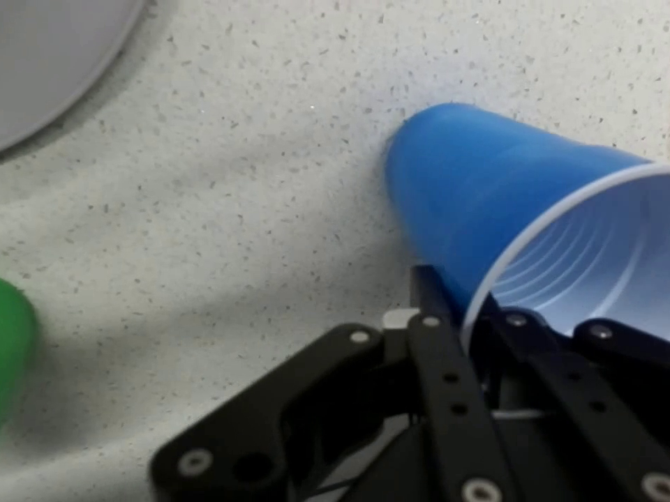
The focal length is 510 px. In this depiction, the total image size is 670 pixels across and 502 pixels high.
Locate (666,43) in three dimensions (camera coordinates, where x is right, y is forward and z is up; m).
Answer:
(0.152, 0.228, 0.096)

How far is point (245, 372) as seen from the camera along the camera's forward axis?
0.958 feet

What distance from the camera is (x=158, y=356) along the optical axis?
0.913 ft

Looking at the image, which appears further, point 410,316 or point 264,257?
point 264,257

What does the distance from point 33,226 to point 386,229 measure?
163 millimetres

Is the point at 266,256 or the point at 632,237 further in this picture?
the point at 266,256

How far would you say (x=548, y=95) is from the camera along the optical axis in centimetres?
23.3

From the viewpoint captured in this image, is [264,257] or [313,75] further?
[264,257]

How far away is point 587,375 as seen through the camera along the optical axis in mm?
94

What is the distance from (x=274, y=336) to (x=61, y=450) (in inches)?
5.66

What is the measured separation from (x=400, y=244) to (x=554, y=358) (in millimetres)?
164

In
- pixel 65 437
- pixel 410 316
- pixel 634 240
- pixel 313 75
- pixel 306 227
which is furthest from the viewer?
pixel 65 437

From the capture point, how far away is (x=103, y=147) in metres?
0.220

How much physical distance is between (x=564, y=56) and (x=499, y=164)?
0.354 feet

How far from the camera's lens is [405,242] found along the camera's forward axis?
263mm

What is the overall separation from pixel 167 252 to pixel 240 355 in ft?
0.242

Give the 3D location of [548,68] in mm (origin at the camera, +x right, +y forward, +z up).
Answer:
(97, 227, 83)

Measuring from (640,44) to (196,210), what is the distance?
0.218 meters

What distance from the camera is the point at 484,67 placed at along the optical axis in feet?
0.731

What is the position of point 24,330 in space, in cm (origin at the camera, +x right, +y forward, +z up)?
(-14.3, 24.2, -3.7)

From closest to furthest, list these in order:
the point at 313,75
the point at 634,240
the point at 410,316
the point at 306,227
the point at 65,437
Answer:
the point at 410,316
the point at 634,240
the point at 313,75
the point at 306,227
the point at 65,437

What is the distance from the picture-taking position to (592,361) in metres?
0.114

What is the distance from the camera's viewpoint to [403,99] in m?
0.225
